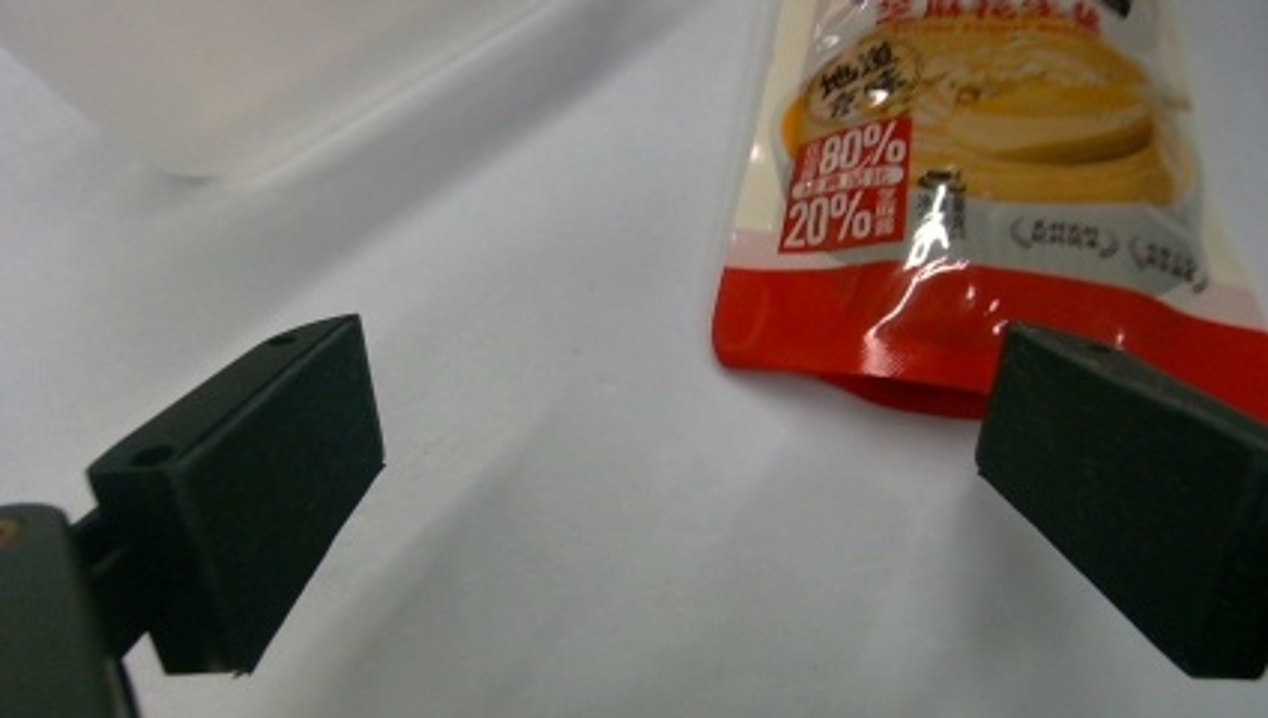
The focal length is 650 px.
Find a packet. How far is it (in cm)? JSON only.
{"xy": [970, 198], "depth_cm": 11.6}
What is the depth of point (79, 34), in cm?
12.4
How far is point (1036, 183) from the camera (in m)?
0.12
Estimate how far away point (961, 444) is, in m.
0.12
